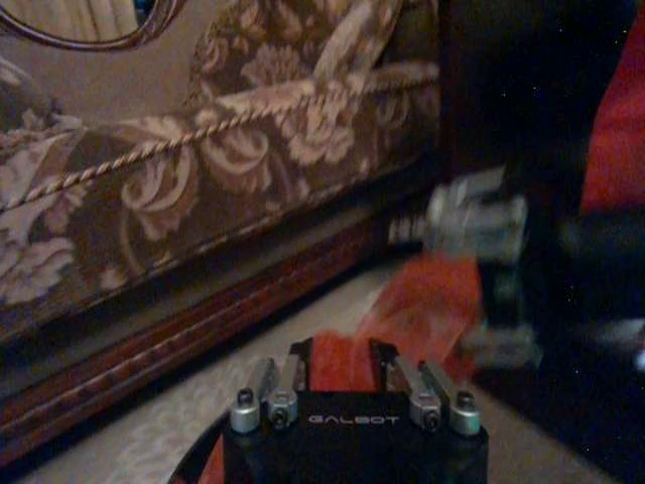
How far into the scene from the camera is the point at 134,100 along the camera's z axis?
50.52 inches

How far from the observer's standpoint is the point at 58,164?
53.2 cm

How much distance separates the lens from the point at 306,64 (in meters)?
1.42

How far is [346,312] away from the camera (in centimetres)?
93.7

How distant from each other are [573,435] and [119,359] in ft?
2.71

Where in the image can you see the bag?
[337,364]

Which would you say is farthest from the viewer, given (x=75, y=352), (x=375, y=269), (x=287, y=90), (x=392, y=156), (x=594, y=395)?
(x=375, y=269)

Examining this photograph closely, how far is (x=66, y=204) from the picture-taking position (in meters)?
0.53

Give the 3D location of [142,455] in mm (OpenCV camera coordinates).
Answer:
(-369, 314, 652)

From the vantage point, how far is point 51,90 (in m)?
1.16

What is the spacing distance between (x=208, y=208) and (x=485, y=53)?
1.726 feet

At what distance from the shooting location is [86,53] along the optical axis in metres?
1.26

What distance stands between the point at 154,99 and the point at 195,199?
2.939 ft

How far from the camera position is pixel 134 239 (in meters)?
0.58

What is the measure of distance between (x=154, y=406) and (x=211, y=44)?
0.99 metres

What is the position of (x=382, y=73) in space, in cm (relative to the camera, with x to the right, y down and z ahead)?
(15.7, -36.8, 92.7)

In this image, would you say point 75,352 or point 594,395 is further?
point 75,352
